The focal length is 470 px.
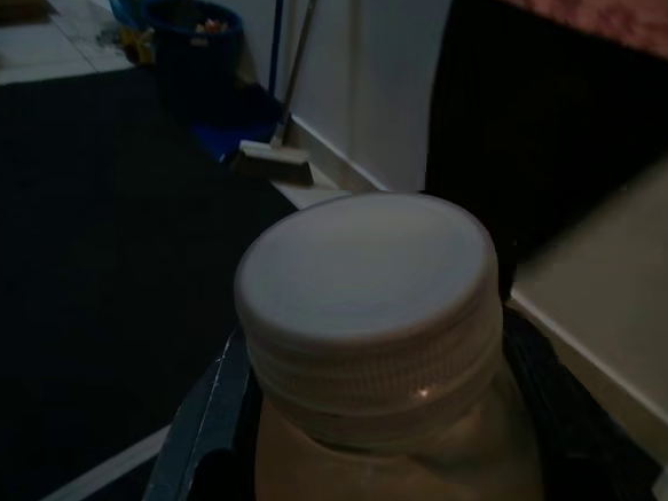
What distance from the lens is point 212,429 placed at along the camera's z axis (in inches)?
2.58

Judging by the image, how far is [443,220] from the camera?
7.7 centimetres

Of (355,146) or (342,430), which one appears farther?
(355,146)

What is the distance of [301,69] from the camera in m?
1.262

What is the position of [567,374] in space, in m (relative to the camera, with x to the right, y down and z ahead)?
(0.038, 0.020, 0.077)

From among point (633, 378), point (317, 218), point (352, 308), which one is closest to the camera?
point (352, 308)

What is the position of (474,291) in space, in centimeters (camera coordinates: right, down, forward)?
(1.9, 0.6, 6.3)

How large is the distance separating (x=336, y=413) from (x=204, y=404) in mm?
20

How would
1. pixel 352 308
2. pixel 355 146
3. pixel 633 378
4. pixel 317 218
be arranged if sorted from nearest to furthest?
pixel 352 308
pixel 317 218
pixel 633 378
pixel 355 146

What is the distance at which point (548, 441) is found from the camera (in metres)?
0.067

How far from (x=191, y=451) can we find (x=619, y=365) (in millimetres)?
1019

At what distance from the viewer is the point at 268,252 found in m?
0.074

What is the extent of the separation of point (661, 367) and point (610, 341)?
0.288ft

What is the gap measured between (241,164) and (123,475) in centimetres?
80.1

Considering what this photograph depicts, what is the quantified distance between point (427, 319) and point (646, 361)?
995mm

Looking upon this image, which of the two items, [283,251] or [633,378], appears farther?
[633,378]

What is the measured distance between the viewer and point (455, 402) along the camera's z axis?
6.6 cm

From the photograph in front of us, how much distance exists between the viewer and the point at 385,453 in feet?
0.219

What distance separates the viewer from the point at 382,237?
0.074 metres

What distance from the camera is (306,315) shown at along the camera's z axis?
2.41 inches

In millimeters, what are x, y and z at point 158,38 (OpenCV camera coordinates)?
(-488, -591, 1280)

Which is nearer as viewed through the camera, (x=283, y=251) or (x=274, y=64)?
(x=283, y=251)
